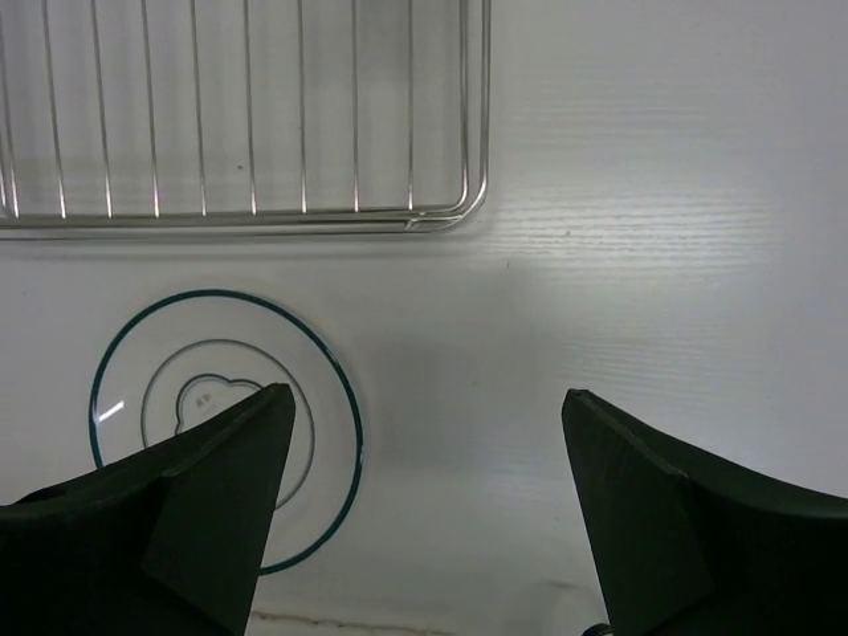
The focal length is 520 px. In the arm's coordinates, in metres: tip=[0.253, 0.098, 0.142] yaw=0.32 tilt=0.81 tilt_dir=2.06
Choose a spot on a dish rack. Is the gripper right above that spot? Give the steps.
Dish rack: pixel (160, 118)
Spot straight below the gripper: (475, 343)
Offset right in the image ≈ -0.190 m
Offset up in the image ≈ 0.138 m
Image right, in the arm's axes = (cos(yaw), sin(yaw)) = (cos(0.32), sin(0.32)) = (0.949, 0.315)
Image up, in the arm's axes = (-sin(yaw), cos(yaw)) = (-0.315, 0.949)
Move = offset right × image right + offset up × image up = -0.190 × (0.949, 0.315) + 0.138 × (-0.315, 0.949) = (-0.224, 0.071) m
Goal = tip + move = (0.253, 0.098) + (-0.224, 0.071) = (0.029, 0.169) m
Distance to move = √((-0.224)² + 0.071²) = 0.235 m
Lined up (within 0.02 m)? 0.235 ≥ 0.02, so no
